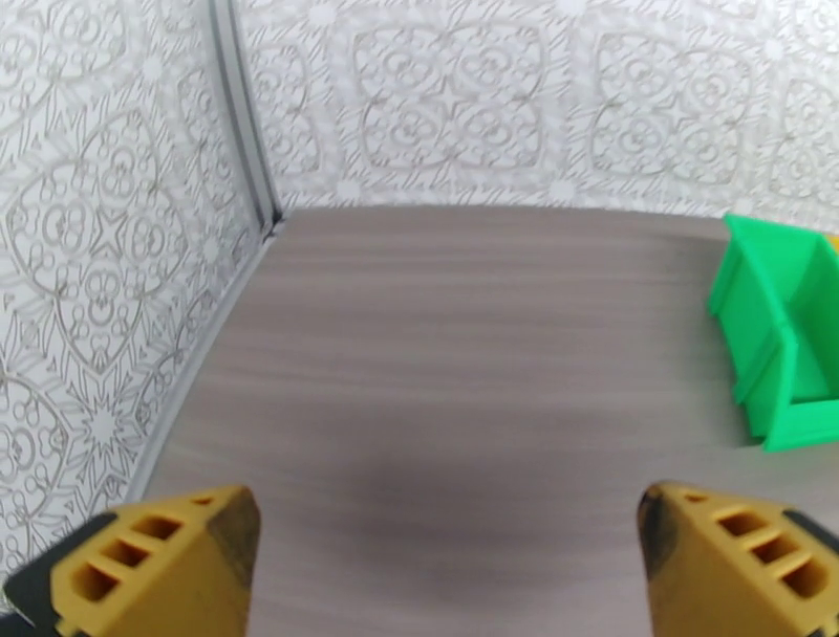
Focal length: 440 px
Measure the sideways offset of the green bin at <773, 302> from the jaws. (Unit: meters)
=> From here, 0.210 meters right.
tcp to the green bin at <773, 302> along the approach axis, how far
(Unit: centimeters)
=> 13.1 centimeters forward.
